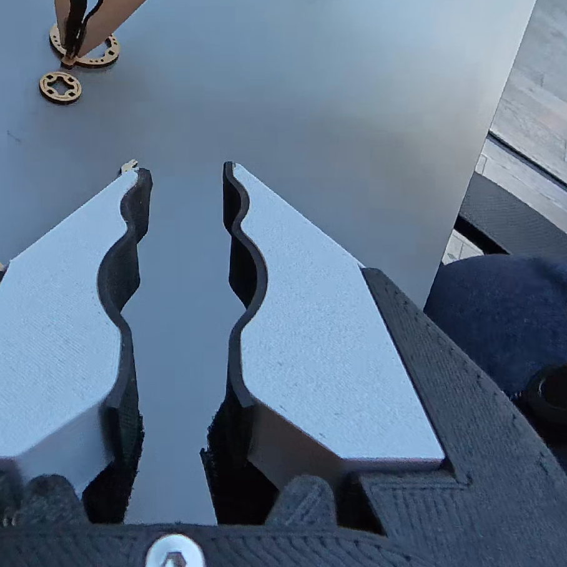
- Need to know the nearer one: the spot at x=151, y=473 or the grey table located at x=336, y=72.
- The spot at x=151, y=473.
- How much more distant from the viewpoint is the spot at x=559, y=14 than the spot at x=399, y=109? No need to be exact. Write numbers in words.
- Two hundred seventy-six centimetres.
- Does the spot at x=440, y=164 fall at a range of less than 20 centimetres from the camera? Reply YES or NO.
- NO.
- So how far away from us is the spot at x=449, y=179 in this picture? No need to be exact. Write numbers in words.
- Thirty-six centimetres.
- What's the range from the camera to the spot at x=465, y=391? No need to be exact. Write numbers in words.
- Eight centimetres.
- 70 centimetres: is the spot at x=301, y=114 farther than that from the camera? Reply YES or NO.
- NO.
